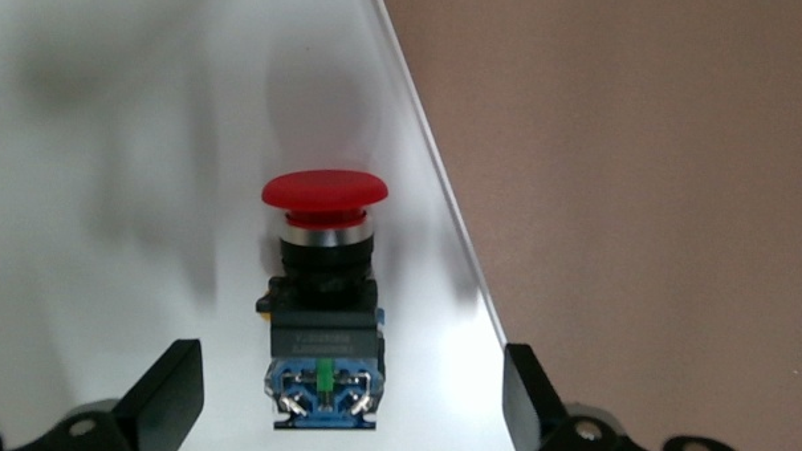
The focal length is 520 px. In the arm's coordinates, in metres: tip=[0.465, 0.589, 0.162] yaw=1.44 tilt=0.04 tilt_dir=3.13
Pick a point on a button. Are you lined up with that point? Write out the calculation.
Button: at (322, 293)
Spot straight below the gripper: (357, 356)
Error right in the picture ~ -0.010 m
Error up in the picture ~ 0.021 m
Picture right, in the arm's axes = (cos(yaw), sin(yaw)) = (cos(1.44), sin(1.44)) = (0.130, 0.991)
Picture up, in the arm's axes = (-sin(yaw), cos(yaw)) = (-0.991, 0.130)
Move = error right * picture right + error up * picture up = -0.010 * (0.130, 0.991) + 0.021 * (-0.991, 0.130) = (-0.022, -0.007) m
New position = tip + move = (0.465, 0.589) + (-0.022, -0.007) = (0.443, 0.582) m
Distance to move = sqrt((-0.022)**2 + (-0.007)**2) = 0.023 m
Lined up (within 0.02 m)? 0.023 >= 0.02, so no
